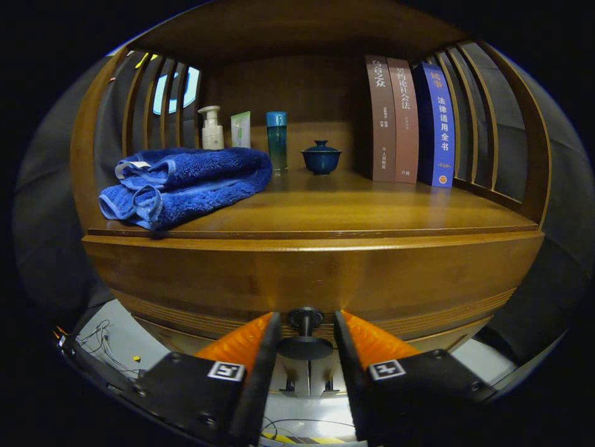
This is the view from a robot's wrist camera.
The range from the camera to the white pump bottle at (211, 128) is 329 millimetres.
A string stretched from the small dark blue lidded cup at (320, 158) to the pale green tube at (240, 128) would measure 163 millimetres.
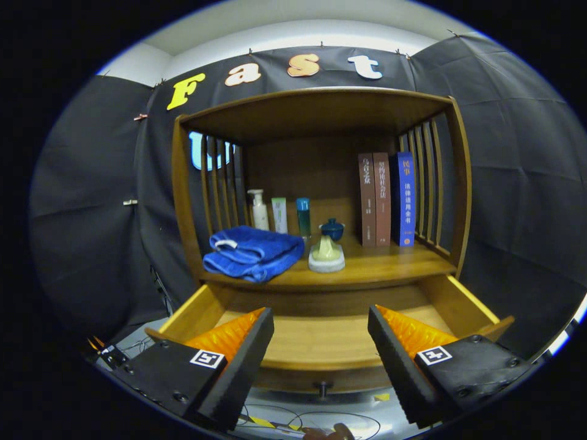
The range from the camera to the top shelf at (316, 101) is 302 millimetres.
A string stretched from the top shelf at (316, 101) to the wooden drawer at (324, 343) would measure 504 millimetres.
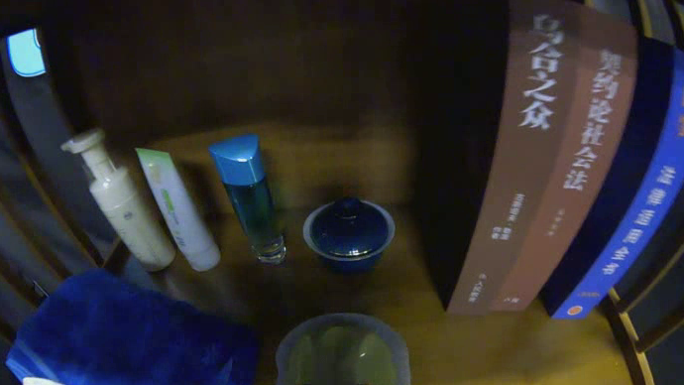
The range from the camera to the surface at (445, 265) is 247 millimetres.
A string stretched from the folded blue terry towel at (130, 373) to the white tube at (178, 209) would measure 156 millimetres.
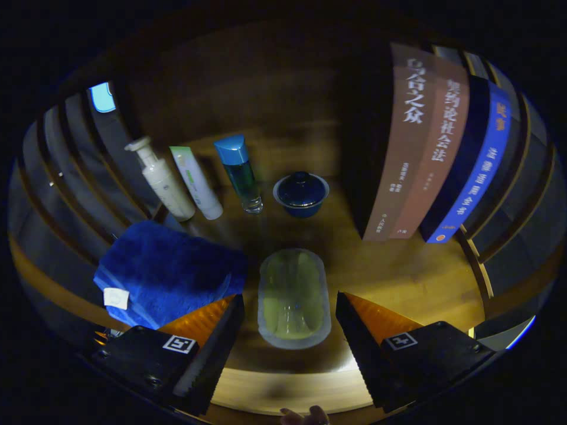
The range from the camera to the surface at (362, 352) is 71 millimetres.
A string stretched from the blue-capped bottle at (239, 172) to the folded blue towel at (168, 272) would measure 161 millimetres.
